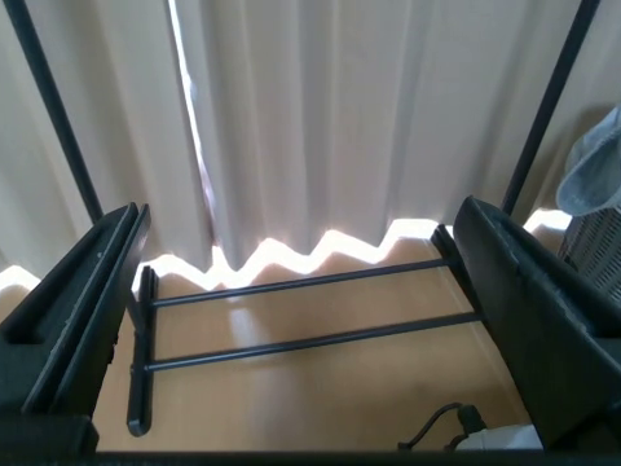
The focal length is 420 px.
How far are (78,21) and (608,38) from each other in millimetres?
936

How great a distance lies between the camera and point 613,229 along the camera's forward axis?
2.339ft

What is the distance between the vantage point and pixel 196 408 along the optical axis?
780mm

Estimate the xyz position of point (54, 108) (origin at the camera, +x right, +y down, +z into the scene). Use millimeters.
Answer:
(-332, -163, 514)

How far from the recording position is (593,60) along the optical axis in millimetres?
856

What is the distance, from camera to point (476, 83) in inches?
33.65

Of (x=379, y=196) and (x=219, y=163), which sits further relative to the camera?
(x=379, y=196)

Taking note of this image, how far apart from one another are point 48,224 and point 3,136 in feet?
0.76

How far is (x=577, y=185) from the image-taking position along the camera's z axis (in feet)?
2.18

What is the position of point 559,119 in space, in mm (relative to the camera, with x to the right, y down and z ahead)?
(518, -238, 934)

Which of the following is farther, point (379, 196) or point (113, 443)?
point (379, 196)

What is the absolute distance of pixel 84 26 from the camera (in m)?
0.64

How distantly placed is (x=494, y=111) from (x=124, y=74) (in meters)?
0.73

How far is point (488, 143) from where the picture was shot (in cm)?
95.5

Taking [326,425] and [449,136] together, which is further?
[449,136]

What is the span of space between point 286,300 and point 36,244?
0.59 meters

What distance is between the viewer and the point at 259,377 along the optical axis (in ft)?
2.73

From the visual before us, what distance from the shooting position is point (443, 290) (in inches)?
39.65

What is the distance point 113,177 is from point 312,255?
0.49m

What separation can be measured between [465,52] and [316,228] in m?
0.47

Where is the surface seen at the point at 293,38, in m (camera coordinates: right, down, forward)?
(-0.031, -0.318, 0.684)
